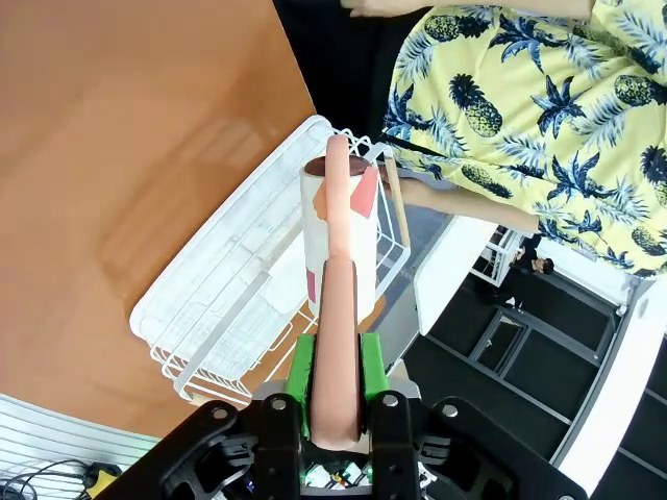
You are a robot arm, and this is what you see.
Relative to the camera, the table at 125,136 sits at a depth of 0.35 metres.
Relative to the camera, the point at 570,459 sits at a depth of 3.46 metres.
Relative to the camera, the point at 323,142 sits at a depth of 0.58 metres.
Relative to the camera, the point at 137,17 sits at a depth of 0.29 metres.
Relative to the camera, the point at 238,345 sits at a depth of 0.65 metres.
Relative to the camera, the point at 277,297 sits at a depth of 0.45 metres.
